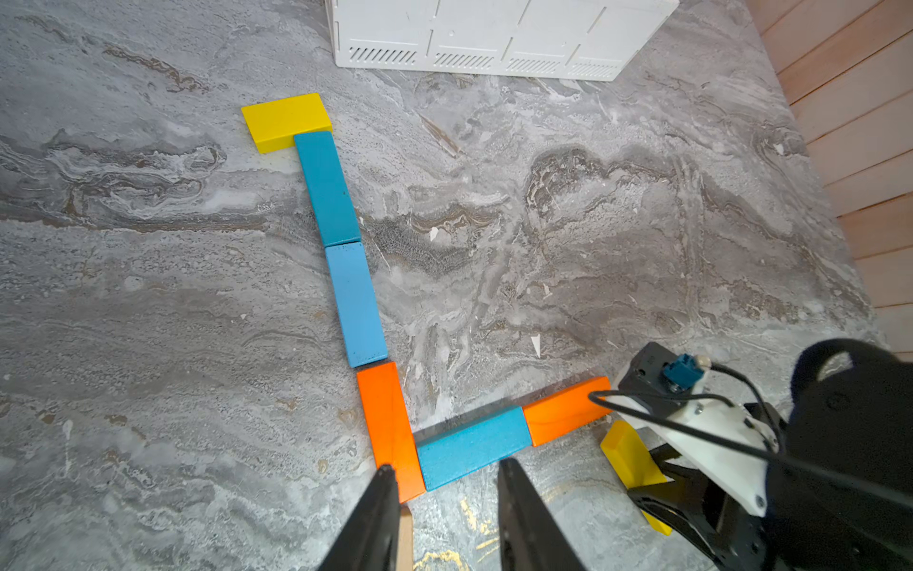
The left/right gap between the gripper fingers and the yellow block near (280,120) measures 13.0 cm left.
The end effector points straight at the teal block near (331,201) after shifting 9.0 cm left and 3.5 cm up.
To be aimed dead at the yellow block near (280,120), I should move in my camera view up.
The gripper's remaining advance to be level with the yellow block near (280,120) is 21.5 cm.
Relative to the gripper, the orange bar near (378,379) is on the left.
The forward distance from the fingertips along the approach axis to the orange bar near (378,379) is 11.7 cm.
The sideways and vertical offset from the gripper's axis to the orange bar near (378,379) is 5.0 cm left and 6.9 cm down.
